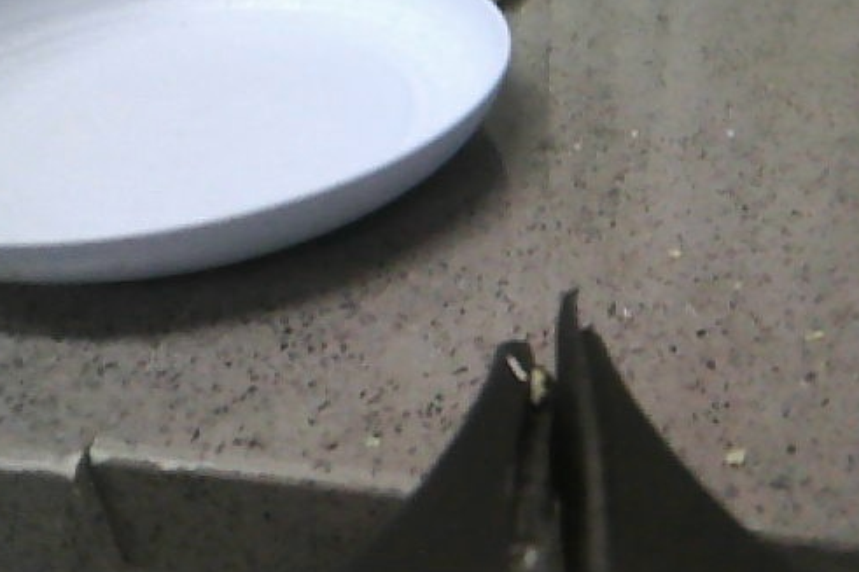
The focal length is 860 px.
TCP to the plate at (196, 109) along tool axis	21.0 cm
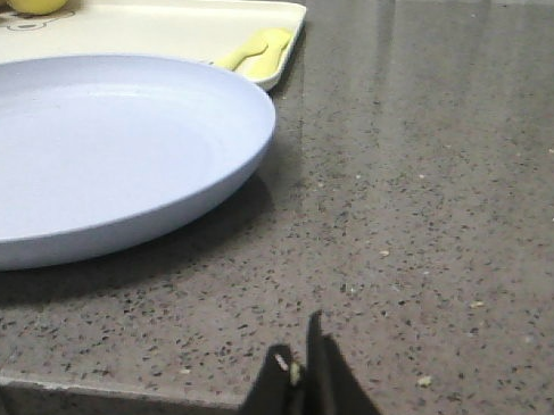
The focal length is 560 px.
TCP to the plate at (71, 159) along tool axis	21.1 cm
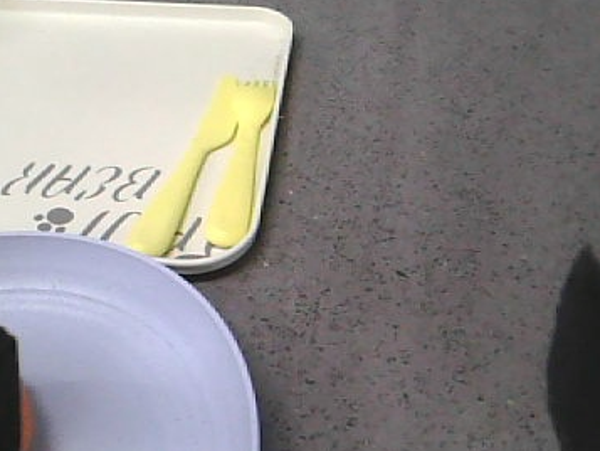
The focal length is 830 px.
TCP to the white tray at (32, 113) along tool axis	38.8 cm
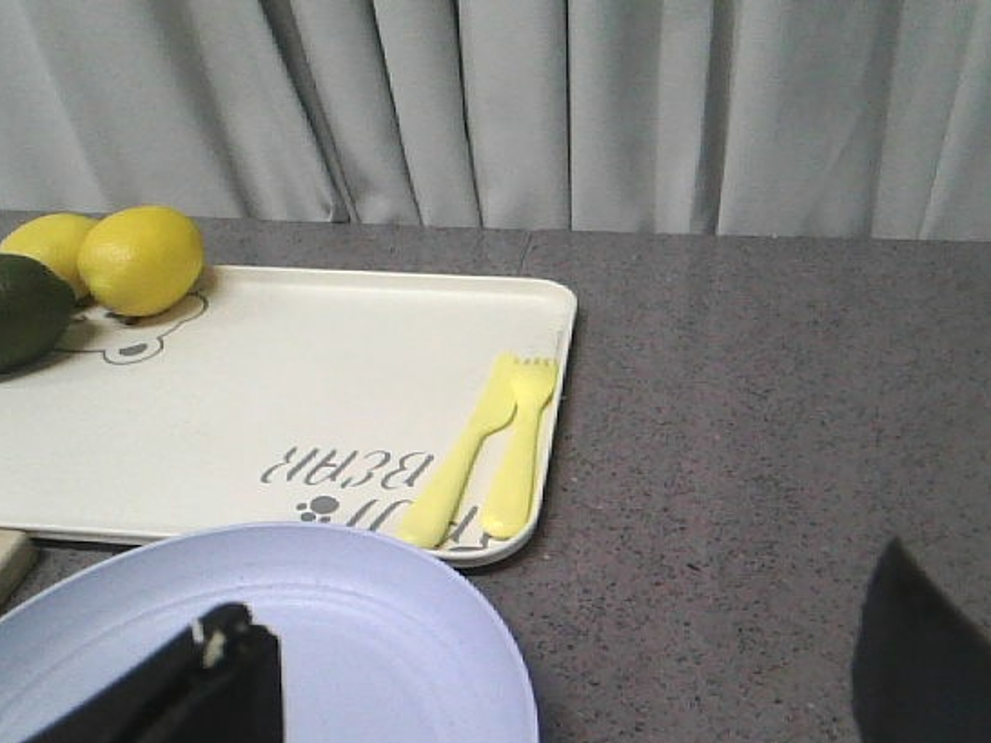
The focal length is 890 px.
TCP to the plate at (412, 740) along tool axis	16.8 cm
